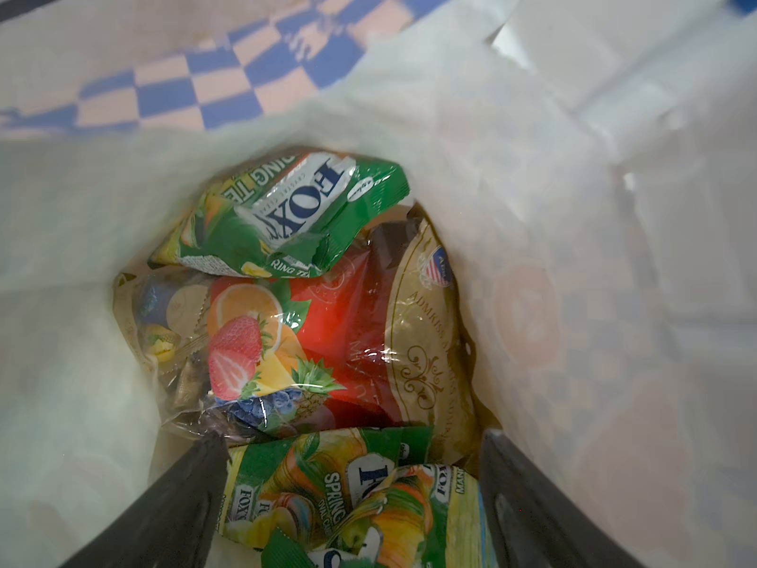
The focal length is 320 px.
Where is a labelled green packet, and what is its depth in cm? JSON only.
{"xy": [276, 221], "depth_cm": 18.1}
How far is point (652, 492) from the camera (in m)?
0.117
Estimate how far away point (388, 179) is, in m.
0.195
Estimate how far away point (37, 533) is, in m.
0.120
